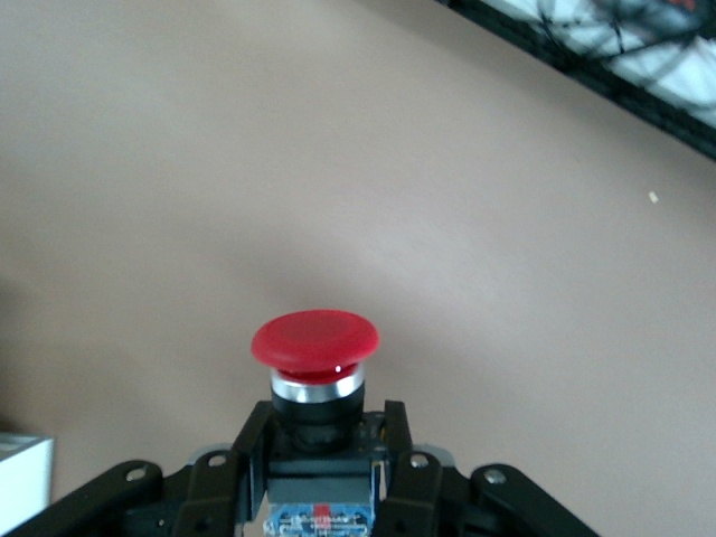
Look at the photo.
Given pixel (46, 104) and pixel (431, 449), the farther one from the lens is pixel (46, 104).
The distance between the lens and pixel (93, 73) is 45.4 cm.
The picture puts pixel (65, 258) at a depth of 46.0 cm.
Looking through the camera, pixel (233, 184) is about 44.2 cm away.
